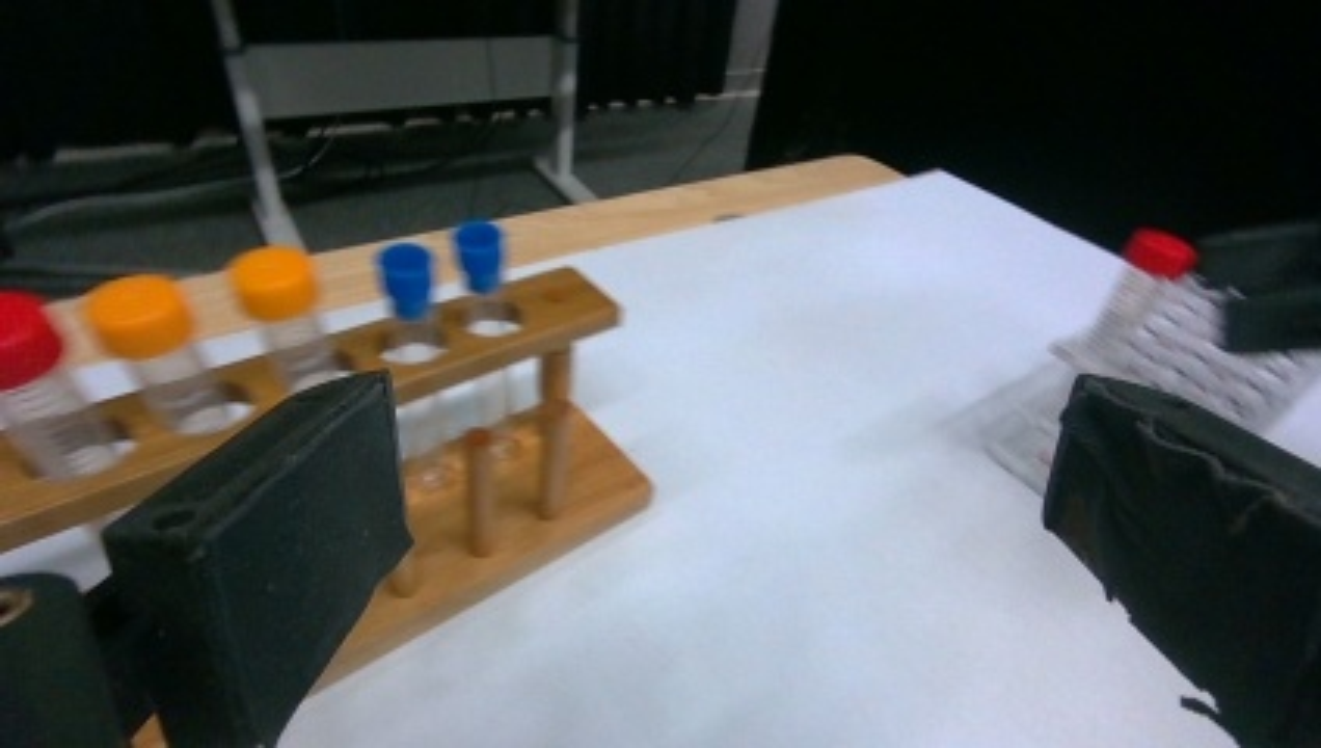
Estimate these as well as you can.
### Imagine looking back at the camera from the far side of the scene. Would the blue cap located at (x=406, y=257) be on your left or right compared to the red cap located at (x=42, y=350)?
left

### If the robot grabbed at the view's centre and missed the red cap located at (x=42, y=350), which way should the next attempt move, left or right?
left

